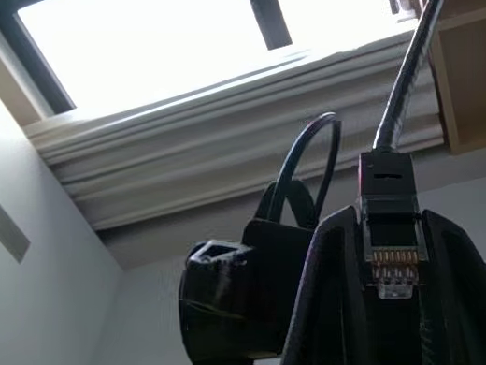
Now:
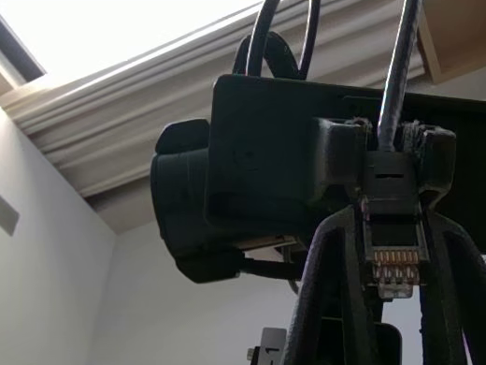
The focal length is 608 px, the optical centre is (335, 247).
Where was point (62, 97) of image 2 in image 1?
[88, 132]
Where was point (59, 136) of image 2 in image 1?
[80, 169]
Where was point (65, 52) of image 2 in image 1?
[96, 90]
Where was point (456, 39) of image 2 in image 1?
[476, 115]
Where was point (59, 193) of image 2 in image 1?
[72, 224]
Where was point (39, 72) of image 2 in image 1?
[68, 106]
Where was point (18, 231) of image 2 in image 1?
[27, 258]
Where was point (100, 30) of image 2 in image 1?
[133, 72]
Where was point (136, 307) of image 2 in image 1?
[134, 346]
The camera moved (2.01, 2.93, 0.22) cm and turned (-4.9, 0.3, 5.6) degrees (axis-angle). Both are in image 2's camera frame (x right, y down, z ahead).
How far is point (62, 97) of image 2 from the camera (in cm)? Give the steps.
Same point in image 1: (88, 132)
Lens distortion: small
Without the rotation = (88, 132) rotated by (4.9, -0.3, -5.6) degrees = (67, 102)
Disparity in x = 67 − 62 = 5 px, too small to triangulate
Depth ≈ 288.7 cm
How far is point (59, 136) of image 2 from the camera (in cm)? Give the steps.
Same point in image 1: (80, 169)
Lens distortion: small
Without the rotation = (80, 169) rotated by (4.9, -0.3, -5.6) degrees = (64, 141)
Disparity in x = 64 − 59 = 5 px, too small to triangulate
Depth ≈ 305.0 cm
